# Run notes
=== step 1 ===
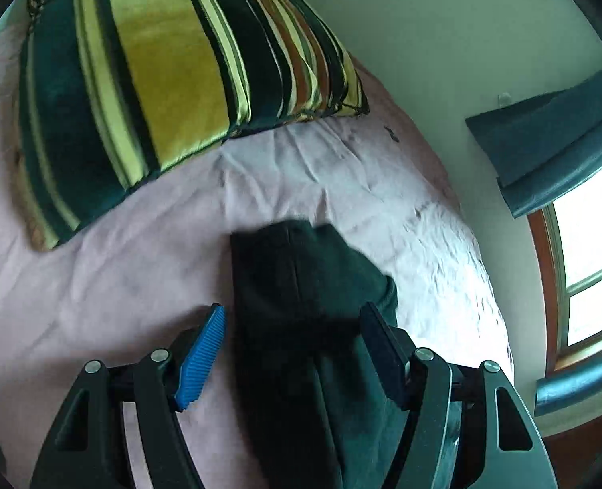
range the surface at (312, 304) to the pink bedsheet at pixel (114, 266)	3.7 inches
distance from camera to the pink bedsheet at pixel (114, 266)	3.4 inches
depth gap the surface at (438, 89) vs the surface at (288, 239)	13.9 inches
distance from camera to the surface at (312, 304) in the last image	4.8 inches
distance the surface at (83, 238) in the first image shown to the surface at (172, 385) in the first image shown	3.0 inches
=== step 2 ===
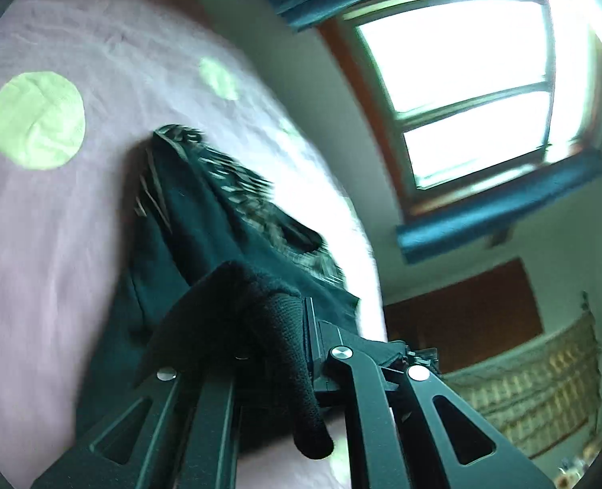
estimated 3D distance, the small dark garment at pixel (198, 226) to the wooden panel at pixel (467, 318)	86.8 inches
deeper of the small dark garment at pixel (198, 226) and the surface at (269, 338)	The small dark garment at pixel (198, 226)
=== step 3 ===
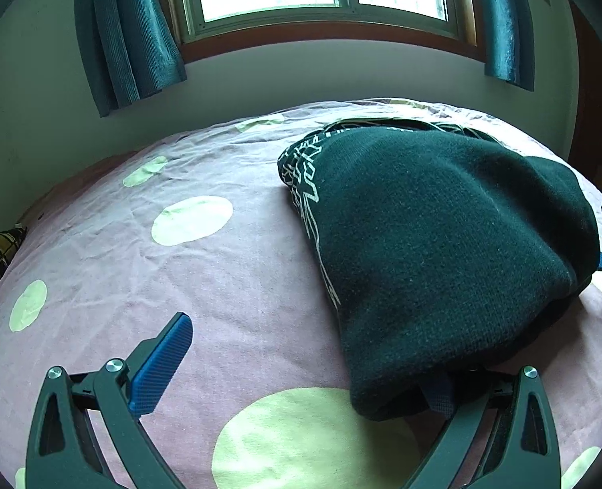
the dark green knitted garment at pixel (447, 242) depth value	2.8 inches
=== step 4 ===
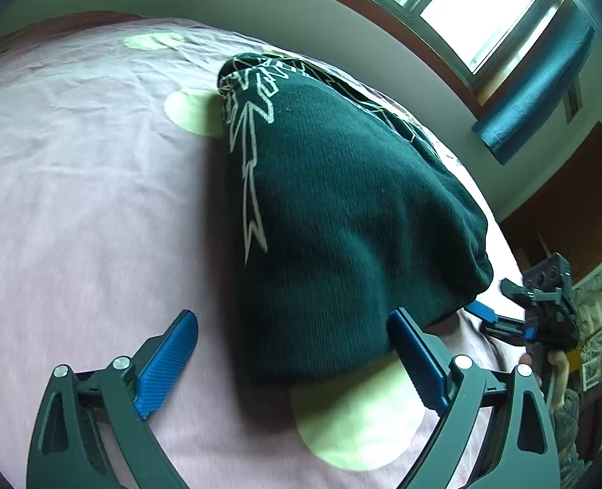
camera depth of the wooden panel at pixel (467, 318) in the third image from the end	67.1 inches
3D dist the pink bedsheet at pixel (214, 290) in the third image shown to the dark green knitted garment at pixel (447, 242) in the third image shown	6.9 inches
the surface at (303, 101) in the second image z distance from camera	27.6 inches
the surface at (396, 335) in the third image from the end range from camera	78.7 inches
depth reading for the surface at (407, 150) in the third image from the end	36.9 inches
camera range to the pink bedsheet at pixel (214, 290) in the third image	7.7 inches
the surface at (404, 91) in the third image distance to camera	26.2 inches
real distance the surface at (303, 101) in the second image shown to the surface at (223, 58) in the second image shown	14.9 inches
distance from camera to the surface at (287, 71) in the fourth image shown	6.2 inches
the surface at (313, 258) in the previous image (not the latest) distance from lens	8.3 inches
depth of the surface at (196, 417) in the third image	4.7 inches
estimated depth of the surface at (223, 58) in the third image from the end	14.5 inches
